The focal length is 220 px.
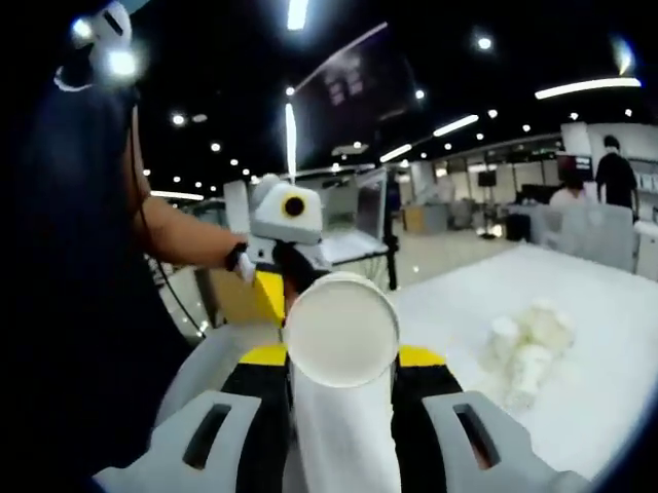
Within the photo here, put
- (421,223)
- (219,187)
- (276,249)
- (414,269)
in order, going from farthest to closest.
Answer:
(219,187) > (421,223) > (414,269) > (276,249)

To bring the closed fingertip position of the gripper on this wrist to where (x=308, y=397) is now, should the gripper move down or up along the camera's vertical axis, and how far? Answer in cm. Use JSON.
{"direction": "down", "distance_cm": 19.7}

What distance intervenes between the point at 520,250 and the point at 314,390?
113.3 centimetres

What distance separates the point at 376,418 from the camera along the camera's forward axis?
0.248 m

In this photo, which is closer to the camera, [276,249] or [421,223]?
[276,249]

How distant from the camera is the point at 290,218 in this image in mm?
236

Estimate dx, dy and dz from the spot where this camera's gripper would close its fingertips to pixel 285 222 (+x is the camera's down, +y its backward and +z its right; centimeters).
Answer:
(-8.6, -10.7, -7.1)

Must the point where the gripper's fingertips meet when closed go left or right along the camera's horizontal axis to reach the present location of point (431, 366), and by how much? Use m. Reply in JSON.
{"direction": "right", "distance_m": 0.028}

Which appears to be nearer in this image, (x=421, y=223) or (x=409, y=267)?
(x=409, y=267)

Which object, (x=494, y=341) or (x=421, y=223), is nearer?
(x=494, y=341)

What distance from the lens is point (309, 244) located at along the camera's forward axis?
25.8cm

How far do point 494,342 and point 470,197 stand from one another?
19.034ft

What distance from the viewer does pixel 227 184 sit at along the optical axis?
240.83 inches

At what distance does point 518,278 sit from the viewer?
22.26 inches

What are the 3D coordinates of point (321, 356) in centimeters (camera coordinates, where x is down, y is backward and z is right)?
(4.7, -8.7, -0.8)

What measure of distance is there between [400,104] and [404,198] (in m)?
5.784

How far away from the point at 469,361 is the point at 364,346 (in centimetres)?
36.6

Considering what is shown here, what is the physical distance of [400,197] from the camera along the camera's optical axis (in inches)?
234.22

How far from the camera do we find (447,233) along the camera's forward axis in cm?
508.8

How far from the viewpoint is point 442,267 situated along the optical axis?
297.7 cm

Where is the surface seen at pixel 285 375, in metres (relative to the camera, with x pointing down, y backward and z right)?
(0.050, -0.075, -0.022)

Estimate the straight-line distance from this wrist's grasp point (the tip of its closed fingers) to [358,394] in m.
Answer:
0.257

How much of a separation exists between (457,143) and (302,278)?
625.0cm

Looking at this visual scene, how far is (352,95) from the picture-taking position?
57.5 cm

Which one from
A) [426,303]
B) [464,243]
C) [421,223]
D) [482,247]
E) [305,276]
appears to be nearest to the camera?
[305,276]

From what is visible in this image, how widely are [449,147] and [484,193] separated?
155.4 cm

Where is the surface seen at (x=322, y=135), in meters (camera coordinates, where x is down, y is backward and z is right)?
(-0.440, -0.749, -0.064)
